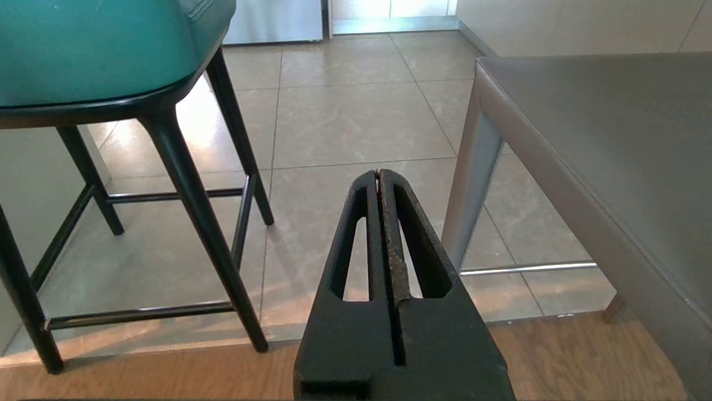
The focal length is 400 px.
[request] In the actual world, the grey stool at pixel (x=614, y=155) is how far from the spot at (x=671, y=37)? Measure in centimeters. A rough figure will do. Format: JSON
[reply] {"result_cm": 85}
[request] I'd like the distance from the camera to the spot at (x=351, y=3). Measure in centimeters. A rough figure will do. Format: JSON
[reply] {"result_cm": 208}
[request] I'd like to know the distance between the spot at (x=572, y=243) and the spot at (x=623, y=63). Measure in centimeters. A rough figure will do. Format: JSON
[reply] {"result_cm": 68}
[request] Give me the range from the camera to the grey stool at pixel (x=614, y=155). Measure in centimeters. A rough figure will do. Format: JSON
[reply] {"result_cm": 30}
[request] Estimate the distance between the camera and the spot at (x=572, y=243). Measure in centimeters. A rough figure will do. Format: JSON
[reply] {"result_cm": 102}
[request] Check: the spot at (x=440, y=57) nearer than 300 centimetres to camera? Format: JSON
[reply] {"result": true}
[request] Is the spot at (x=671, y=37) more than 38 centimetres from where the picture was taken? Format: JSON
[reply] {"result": true}
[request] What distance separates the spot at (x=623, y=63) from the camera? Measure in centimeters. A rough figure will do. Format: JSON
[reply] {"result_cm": 44}
